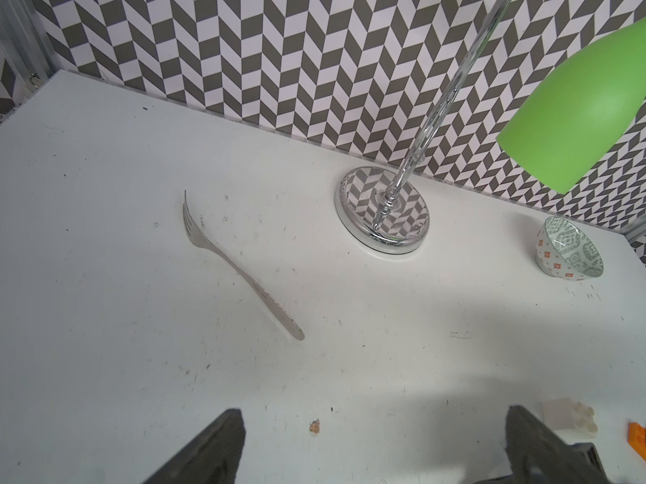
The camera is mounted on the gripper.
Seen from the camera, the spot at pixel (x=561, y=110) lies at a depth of 18.8 cm.
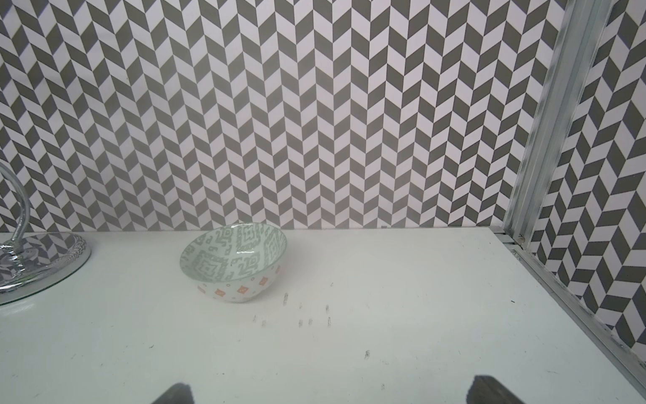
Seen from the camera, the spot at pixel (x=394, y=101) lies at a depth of 40.2 cm.
